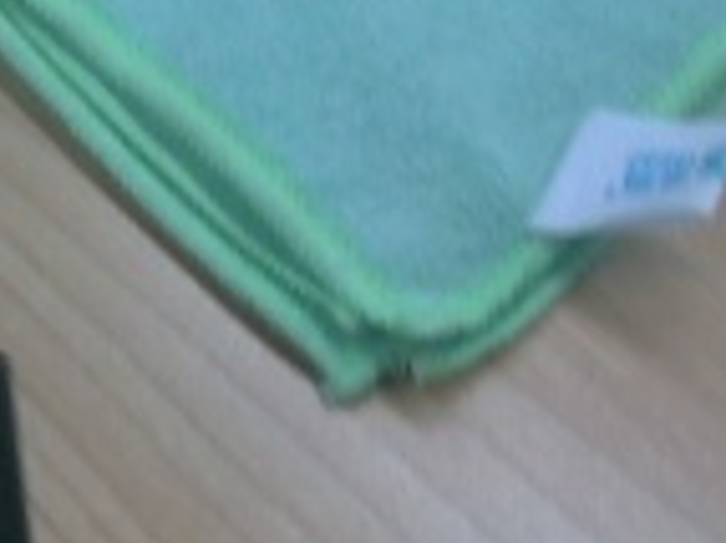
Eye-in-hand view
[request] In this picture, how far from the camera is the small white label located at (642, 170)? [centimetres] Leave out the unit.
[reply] 17.5
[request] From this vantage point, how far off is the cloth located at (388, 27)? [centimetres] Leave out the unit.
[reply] 20.2
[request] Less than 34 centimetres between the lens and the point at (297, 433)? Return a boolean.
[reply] true
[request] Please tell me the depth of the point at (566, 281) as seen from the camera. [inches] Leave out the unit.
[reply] 7.2
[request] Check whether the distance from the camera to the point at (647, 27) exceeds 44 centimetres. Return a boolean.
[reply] false
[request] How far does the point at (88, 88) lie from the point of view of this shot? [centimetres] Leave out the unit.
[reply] 20.0
